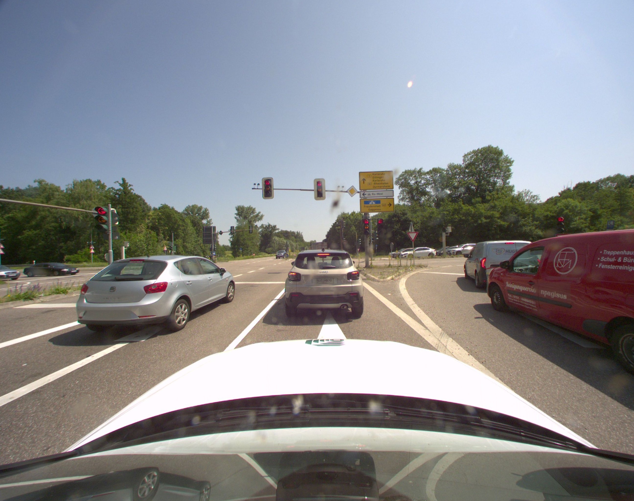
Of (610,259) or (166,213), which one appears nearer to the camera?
(610,259)

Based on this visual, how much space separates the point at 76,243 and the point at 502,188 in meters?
104

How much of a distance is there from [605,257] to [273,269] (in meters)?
18.4

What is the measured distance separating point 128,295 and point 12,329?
3.25m

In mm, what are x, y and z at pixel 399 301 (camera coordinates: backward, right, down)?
(-6985, 2297, 1522)

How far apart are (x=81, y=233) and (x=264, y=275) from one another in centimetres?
7183

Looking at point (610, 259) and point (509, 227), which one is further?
point (509, 227)

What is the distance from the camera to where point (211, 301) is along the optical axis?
5.89 metres

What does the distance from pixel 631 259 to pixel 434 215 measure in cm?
5210

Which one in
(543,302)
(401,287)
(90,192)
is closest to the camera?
(543,302)

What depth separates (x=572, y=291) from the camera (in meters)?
3.62

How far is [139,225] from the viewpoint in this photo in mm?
64987

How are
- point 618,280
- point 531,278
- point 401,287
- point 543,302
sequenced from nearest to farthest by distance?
1. point 618,280
2. point 543,302
3. point 531,278
4. point 401,287

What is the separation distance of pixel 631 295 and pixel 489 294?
360 cm

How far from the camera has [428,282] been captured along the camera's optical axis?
10633 millimetres

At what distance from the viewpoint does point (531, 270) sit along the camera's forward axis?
4.69 meters

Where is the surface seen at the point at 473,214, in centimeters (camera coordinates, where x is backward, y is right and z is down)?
(-4647, 2982, -665)

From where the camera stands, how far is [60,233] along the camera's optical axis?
60.3m

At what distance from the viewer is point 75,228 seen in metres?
57.6

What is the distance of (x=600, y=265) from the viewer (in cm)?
326

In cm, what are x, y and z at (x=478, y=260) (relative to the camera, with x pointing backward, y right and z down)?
(-888, 589, 41)

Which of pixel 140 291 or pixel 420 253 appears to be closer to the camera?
pixel 140 291

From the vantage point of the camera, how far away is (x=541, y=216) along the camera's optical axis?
47633 millimetres
